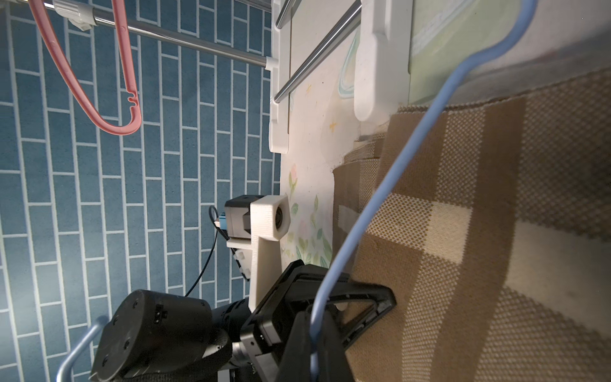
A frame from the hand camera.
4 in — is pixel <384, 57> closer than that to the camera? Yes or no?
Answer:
No
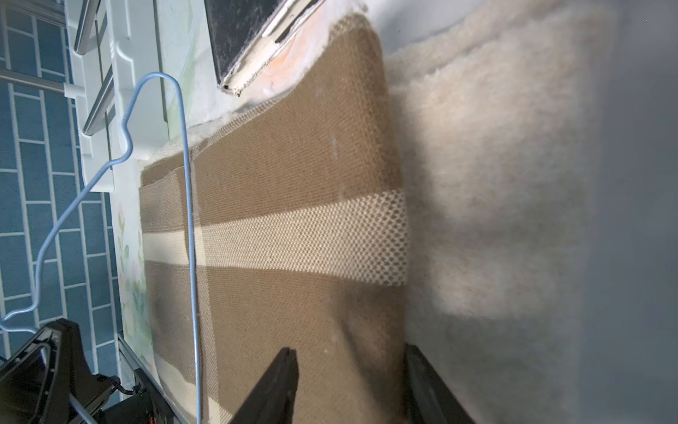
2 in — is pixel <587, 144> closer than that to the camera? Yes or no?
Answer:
No
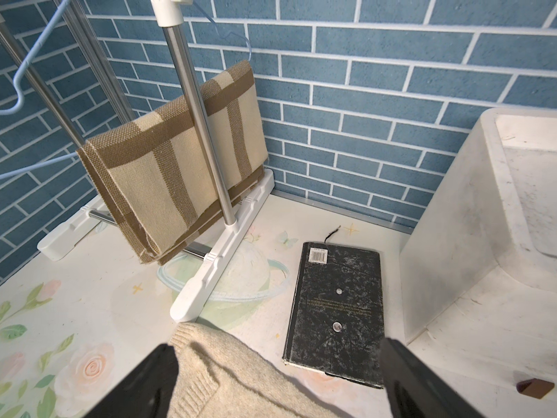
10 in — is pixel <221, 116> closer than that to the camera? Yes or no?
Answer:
No
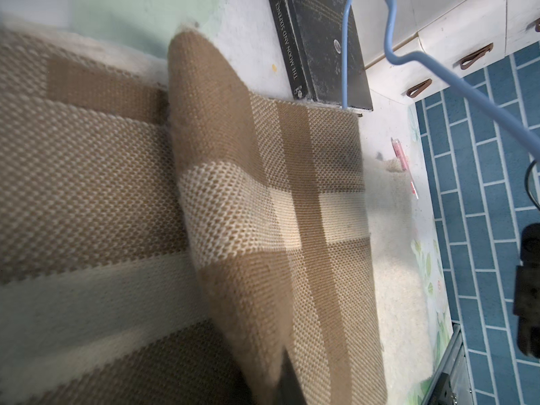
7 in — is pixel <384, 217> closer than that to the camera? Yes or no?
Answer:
No
